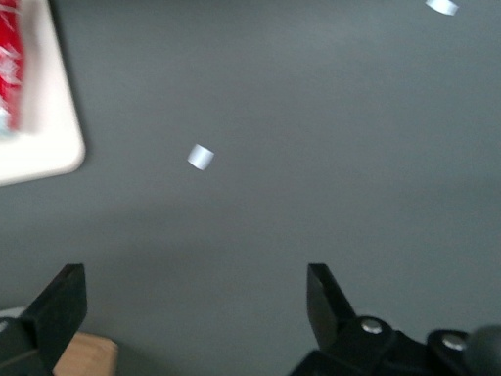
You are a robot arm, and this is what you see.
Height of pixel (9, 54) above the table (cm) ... 3
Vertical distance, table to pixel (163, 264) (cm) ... 0
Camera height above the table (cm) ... 52
